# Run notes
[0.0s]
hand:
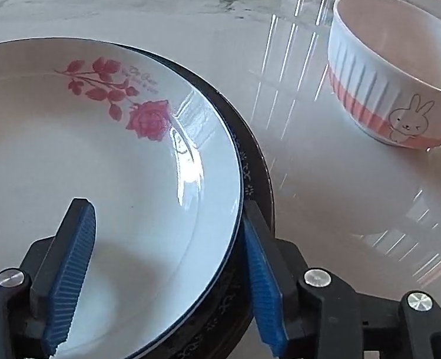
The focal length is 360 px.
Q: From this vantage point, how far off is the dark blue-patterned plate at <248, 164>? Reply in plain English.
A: Around 5.4 inches.
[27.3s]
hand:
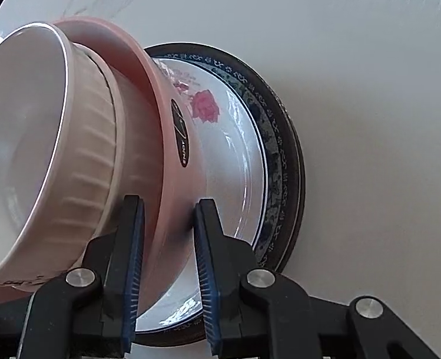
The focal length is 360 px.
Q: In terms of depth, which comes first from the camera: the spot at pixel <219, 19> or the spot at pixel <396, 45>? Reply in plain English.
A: It looks like the spot at pixel <396, 45> is nearer.
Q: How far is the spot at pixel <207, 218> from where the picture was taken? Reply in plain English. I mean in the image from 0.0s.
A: About 5.0 inches from the camera.
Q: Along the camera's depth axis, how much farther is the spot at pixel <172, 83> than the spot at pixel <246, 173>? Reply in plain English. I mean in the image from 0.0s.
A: Close to 1.0 inches.
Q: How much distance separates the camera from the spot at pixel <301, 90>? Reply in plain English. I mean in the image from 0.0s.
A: The depth is 9.2 inches.
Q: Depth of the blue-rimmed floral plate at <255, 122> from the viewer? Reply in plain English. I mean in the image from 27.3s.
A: Somewhere near 7.3 inches.
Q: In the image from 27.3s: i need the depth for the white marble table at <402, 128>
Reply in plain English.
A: The white marble table at <402, 128> sits about 7.5 inches away.
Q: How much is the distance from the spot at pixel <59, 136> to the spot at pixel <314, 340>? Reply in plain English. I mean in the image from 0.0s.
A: Around 5.6 inches, point to point.
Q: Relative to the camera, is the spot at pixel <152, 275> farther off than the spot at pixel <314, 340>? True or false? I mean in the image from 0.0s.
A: True.
